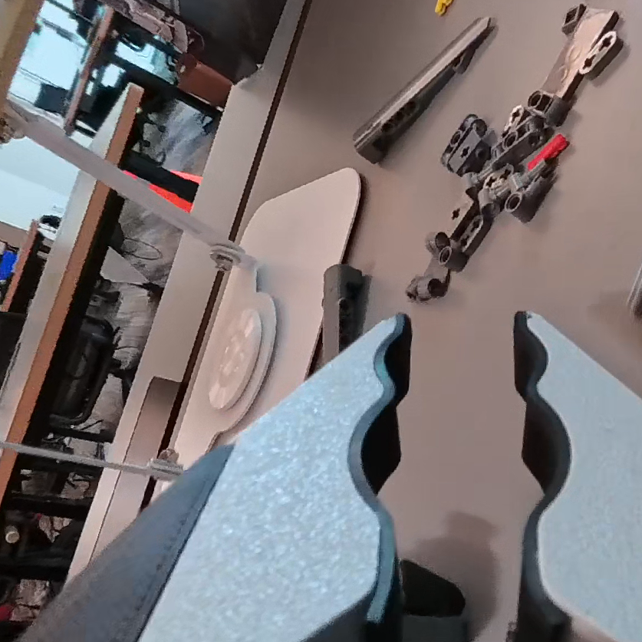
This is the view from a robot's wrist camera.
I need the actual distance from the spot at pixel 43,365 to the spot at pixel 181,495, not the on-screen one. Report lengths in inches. Approximately 66 in.
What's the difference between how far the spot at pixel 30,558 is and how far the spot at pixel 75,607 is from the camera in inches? by 73 in
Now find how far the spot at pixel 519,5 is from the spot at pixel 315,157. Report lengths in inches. Straight line: 7 in.
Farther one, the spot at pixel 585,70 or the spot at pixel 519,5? The spot at pixel 519,5 is further away.
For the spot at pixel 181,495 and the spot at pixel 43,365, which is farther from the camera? the spot at pixel 43,365
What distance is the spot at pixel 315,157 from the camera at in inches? That's 16 in.
